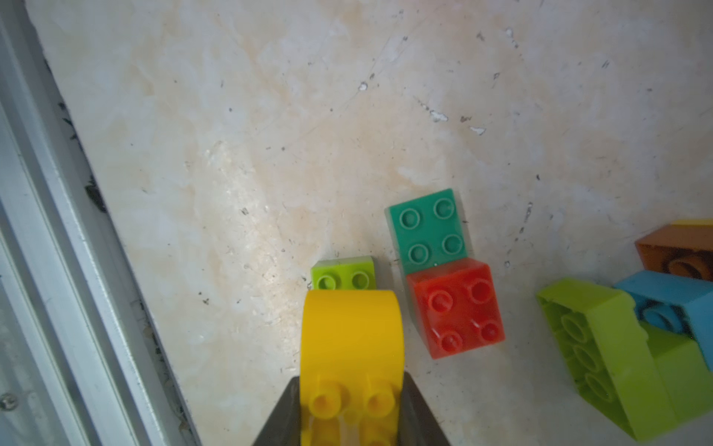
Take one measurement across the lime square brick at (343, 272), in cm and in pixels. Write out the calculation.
Real size ≈ 3.1 cm
Edge pixels: (310, 273), (374, 272)
Apparent size = √((374 − 310)² + (273 − 272)²) = 64 px
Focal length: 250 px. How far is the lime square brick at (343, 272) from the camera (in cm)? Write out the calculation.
Depth = focal length × real size ÷ apparent size = 250 × 3.1 ÷ 64 = 12.1 cm
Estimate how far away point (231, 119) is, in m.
0.138
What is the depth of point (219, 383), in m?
0.150
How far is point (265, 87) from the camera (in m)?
0.136
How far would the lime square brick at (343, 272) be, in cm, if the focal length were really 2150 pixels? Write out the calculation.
Depth = focal length × real size ÷ apparent size = 2150 × 3.1 ÷ 64 = 104.1 cm
